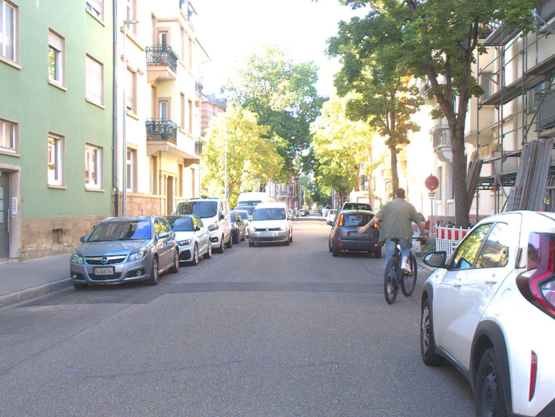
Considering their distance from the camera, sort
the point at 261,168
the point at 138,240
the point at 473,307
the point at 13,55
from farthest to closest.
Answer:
the point at 261,168 > the point at 13,55 > the point at 138,240 > the point at 473,307

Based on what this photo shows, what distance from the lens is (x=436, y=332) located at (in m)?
6.31

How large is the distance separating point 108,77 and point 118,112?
1445mm

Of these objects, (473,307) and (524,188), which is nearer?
(473,307)

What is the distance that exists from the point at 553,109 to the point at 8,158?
1441cm

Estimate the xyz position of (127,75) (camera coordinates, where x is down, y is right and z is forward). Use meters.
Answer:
(-5.33, -6.32, 26.88)

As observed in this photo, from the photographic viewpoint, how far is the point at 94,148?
23416mm

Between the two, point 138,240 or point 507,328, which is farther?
point 138,240

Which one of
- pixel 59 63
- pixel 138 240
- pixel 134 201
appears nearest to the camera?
pixel 138 240

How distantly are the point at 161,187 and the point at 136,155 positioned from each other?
4.38 metres

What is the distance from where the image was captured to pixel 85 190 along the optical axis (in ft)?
72.4

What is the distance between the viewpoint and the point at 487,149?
2698 cm

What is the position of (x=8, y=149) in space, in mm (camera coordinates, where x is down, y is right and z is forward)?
(-1485, -7083, 16730)

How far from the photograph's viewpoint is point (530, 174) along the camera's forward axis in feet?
50.0

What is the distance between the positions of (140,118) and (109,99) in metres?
4.11

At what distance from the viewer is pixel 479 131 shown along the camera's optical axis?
25.9 m

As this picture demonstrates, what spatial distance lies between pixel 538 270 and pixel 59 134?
18.2 metres

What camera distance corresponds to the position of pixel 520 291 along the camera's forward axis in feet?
13.3

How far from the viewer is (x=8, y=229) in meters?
17.0

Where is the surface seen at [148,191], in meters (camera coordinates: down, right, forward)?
(-0.79, -6.15, 30.51)

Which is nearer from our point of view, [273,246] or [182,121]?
[273,246]

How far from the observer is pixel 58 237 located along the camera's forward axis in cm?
2007

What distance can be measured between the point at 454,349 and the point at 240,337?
2887 millimetres
